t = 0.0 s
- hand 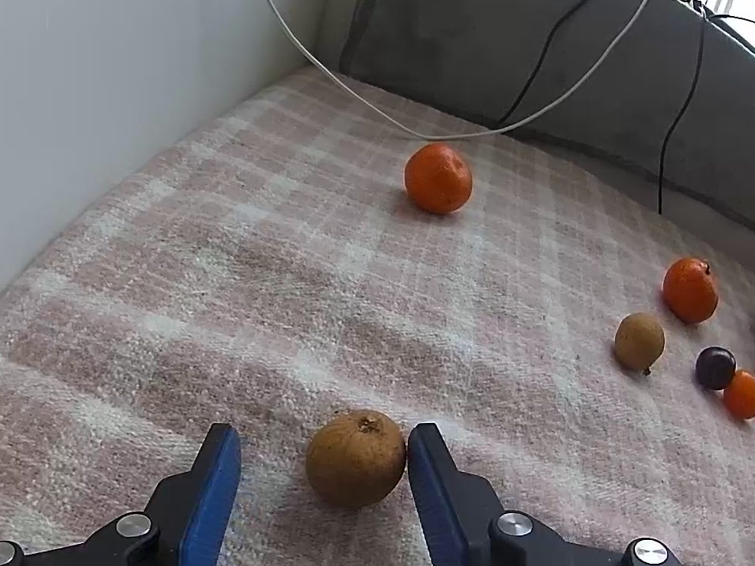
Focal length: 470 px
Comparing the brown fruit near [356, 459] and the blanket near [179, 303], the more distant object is the blanket.
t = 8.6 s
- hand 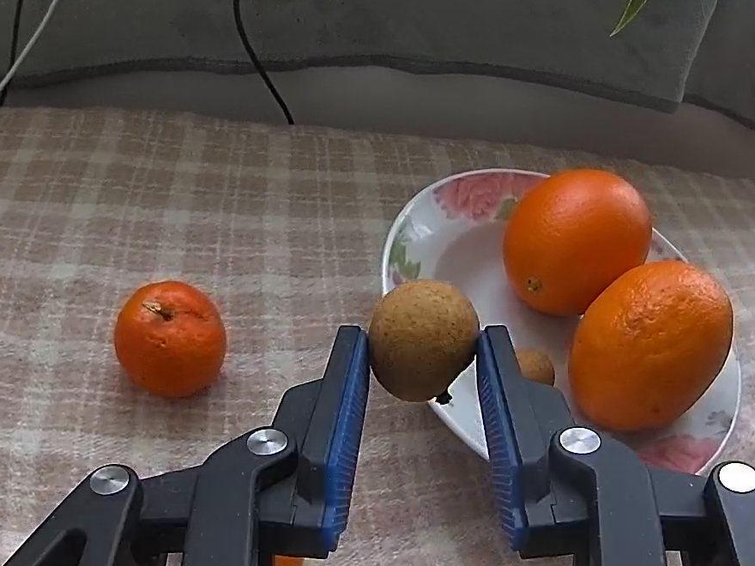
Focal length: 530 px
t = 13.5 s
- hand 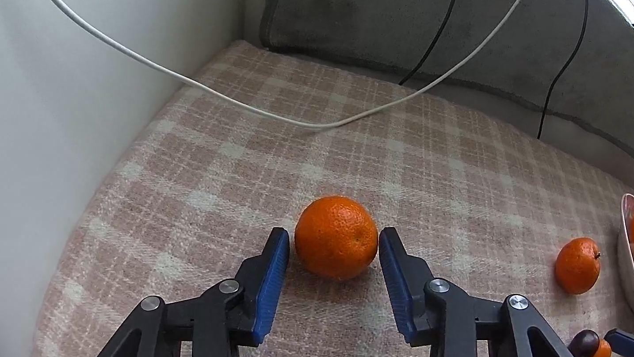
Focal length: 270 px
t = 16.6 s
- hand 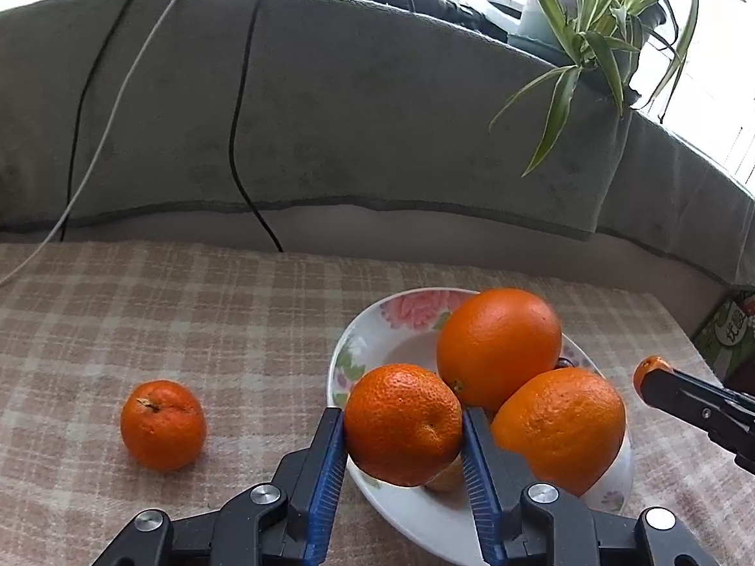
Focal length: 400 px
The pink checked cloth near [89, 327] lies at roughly 18.8 cm from the camera.
